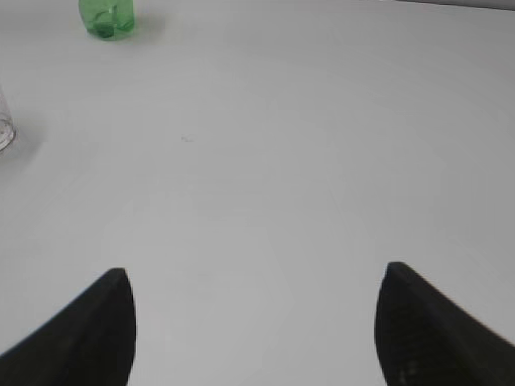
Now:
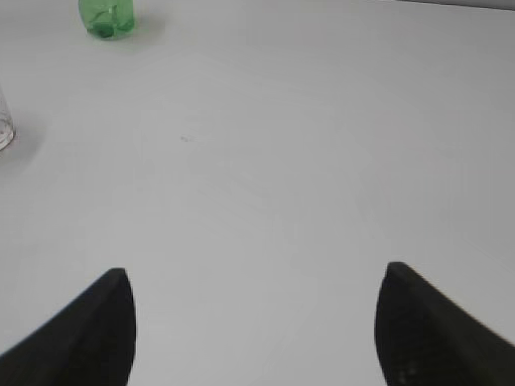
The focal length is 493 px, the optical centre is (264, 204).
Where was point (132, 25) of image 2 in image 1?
[132, 25]
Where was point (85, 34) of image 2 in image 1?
[85, 34]
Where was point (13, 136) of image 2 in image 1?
[13, 136]
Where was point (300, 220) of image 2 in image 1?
[300, 220]
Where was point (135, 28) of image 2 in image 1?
[135, 28]
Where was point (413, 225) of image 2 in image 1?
[413, 225]
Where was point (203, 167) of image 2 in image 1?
[202, 168]
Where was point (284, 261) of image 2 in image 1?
[284, 261]
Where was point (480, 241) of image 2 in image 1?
[479, 241]
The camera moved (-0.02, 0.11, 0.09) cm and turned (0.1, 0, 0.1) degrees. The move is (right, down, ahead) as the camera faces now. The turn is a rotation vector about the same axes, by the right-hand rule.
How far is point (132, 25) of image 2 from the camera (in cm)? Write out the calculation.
Same point in image 1: (132, 25)
Lens distortion: small
With the camera's turn undone = (132, 25) rotated by (-0.1, 0, -0.1) degrees = (132, 26)
Shift in y = 26 - 25 = 1 px, too small to triangulate
Estimated depth ≈ 56.8 cm
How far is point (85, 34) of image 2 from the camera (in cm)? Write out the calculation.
Same point in image 1: (85, 34)
Lens distortion: small
With the camera's turn undone = (85, 34) rotated by (-0.1, 0, -0.1) degrees = (85, 35)
Shift in y = 35 - 34 = 1 px, too small to triangulate
Estimated depth ≈ 56.7 cm
